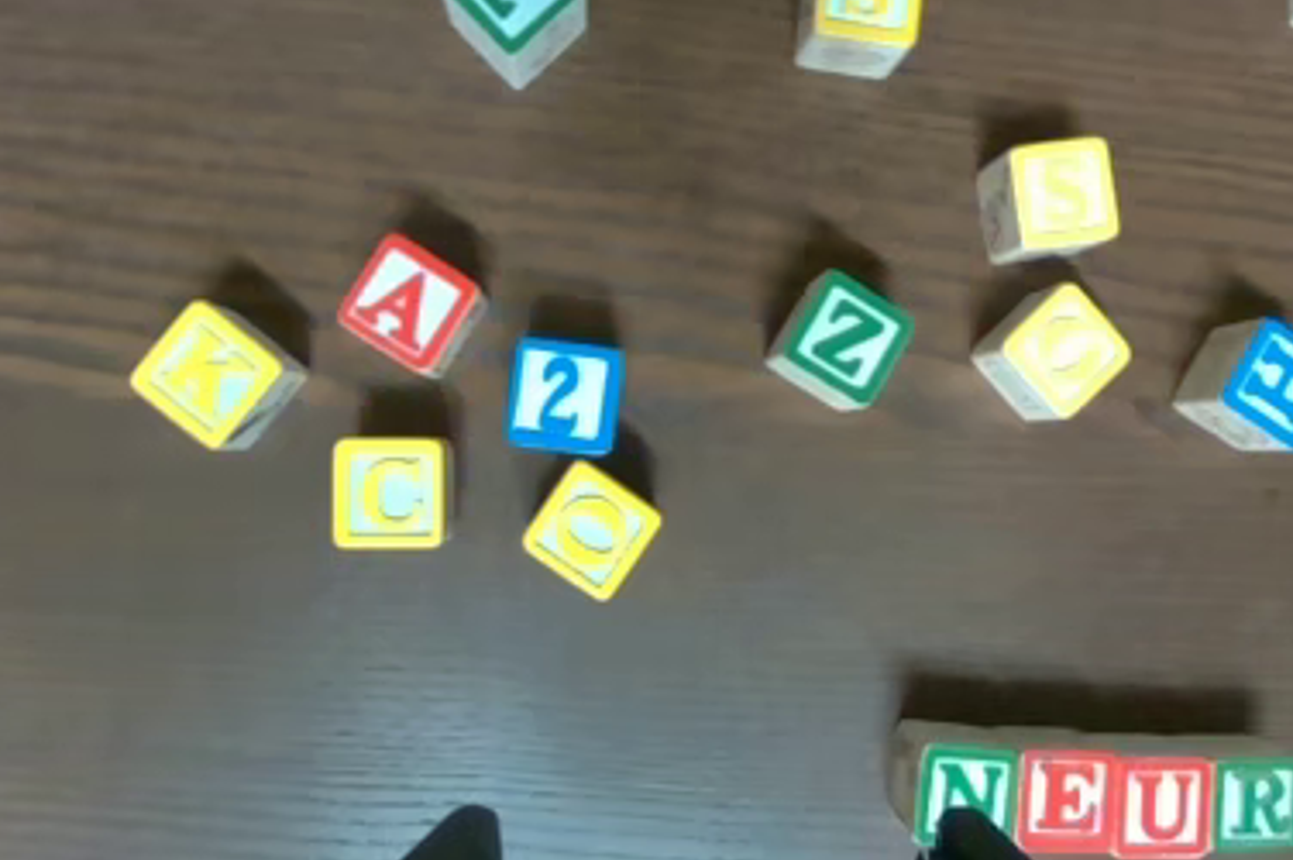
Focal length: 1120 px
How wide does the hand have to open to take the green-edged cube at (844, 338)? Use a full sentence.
The breadth of the green-edged cube at (844, 338) is about 3.3 centimetres.

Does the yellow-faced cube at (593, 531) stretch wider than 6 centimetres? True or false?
false

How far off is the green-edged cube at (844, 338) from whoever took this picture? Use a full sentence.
Seen from the camera, the green-edged cube at (844, 338) lies at a depth of 32.0 centimetres.

